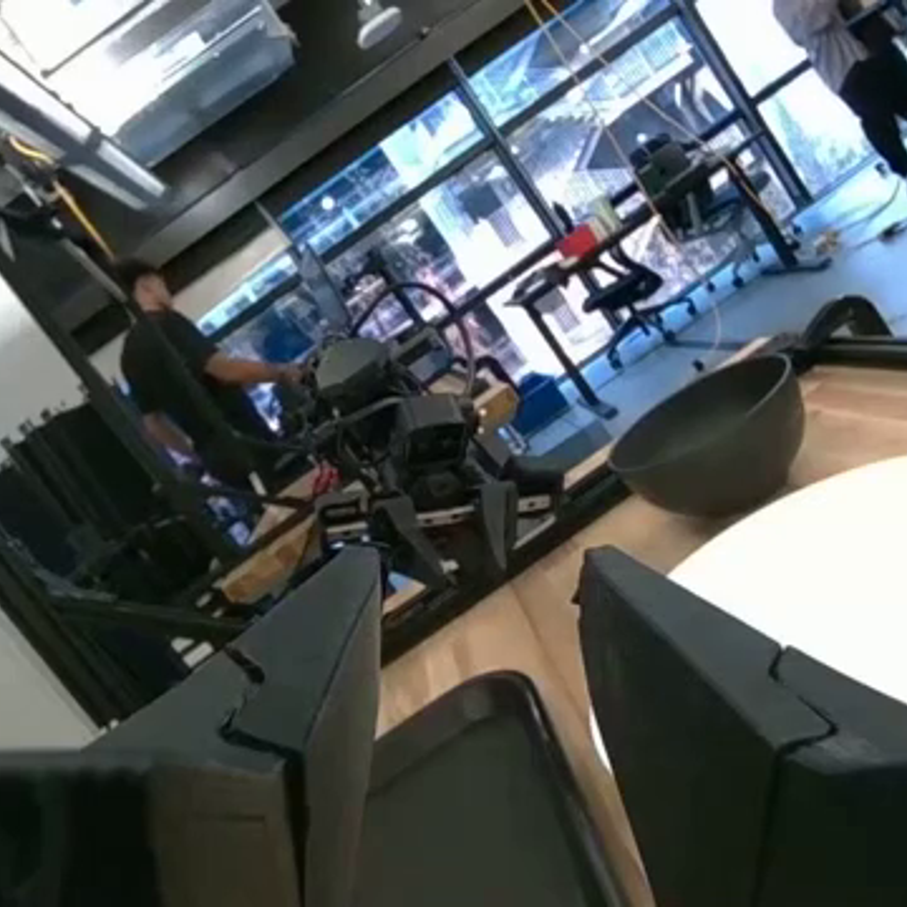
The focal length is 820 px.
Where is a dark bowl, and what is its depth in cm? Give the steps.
Pixel: (706, 452)
Opposite edges: (642, 496), (800, 396)
Size in the image = √((800 - 642)² + (496 - 396)²) = 187 px
Actual size ≈ 12.8 cm
Depth = focal length · actual size / size in the image = 820 · 12.8 / 187 = 56.1 cm
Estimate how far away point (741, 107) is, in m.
3.915
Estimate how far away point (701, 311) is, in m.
4.056
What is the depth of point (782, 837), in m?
0.062
